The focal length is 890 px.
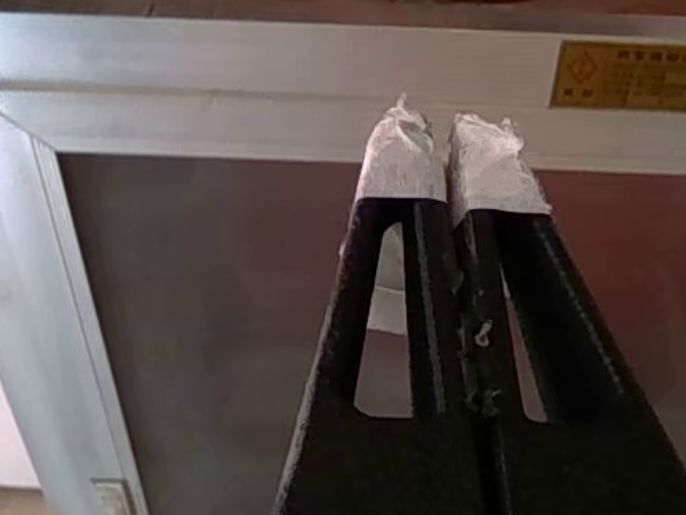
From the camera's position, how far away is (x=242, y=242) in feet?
1.52

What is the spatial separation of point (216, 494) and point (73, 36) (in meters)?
0.36

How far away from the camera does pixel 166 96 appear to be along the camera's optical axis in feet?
1.31

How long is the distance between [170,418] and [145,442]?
3.5cm

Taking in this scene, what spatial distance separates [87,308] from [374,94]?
0.21 meters

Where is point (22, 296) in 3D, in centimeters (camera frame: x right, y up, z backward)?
(-17.6, -2.1, -50.1)

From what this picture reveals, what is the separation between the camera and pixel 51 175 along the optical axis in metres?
0.44

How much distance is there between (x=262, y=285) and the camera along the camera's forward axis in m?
0.48

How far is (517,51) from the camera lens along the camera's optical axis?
0.37 metres

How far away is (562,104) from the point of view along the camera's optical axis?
388mm

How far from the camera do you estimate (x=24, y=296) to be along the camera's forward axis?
0.50 meters

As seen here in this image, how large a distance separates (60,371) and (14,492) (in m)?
0.60

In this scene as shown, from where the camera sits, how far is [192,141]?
16.41 inches

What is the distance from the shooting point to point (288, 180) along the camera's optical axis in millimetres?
431

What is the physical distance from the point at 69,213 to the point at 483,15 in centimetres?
22.9

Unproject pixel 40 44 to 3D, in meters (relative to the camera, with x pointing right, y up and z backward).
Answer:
(-0.132, 0.093, -0.387)

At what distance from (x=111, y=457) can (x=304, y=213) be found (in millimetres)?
257

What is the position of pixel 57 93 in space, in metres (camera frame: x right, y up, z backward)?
(-0.129, 0.075, -0.403)
